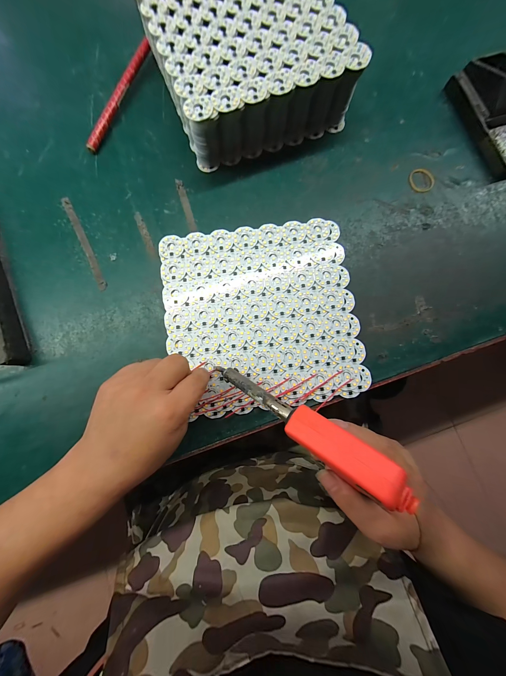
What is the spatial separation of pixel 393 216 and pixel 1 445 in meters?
0.539

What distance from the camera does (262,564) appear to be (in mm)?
223

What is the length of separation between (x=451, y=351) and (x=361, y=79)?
406 millimetres

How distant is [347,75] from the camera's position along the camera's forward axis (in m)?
0.277

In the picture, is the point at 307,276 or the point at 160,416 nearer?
the point at 160,416

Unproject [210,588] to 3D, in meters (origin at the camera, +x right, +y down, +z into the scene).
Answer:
(-0.038, 0.226, 0.214)

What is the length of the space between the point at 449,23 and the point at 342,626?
767 mm

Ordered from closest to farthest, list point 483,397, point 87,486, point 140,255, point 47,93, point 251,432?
point 87,486 → point 251,432 → point 140,255 → point 47,93 → point 483,397

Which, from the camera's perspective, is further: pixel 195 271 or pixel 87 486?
pixel 195 271

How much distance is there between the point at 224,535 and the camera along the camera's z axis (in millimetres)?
238

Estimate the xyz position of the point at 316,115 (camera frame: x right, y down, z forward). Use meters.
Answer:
(0.083, -0.290, 0.309)

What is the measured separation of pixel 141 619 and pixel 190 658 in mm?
52

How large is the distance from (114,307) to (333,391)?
0.277m

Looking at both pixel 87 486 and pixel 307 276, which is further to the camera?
pixel 307 276

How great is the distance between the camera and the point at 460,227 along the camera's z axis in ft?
1.006

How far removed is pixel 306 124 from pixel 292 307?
0.250 m

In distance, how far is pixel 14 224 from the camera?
0.303 meters

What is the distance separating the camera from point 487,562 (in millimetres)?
223

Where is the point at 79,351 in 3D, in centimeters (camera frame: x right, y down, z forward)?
(-20.3, 1.6, 27.7)

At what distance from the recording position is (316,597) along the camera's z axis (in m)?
0.200

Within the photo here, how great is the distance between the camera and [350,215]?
1.018 feet

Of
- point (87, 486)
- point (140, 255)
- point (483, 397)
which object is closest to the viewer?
point (87, 486)

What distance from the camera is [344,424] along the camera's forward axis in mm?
199
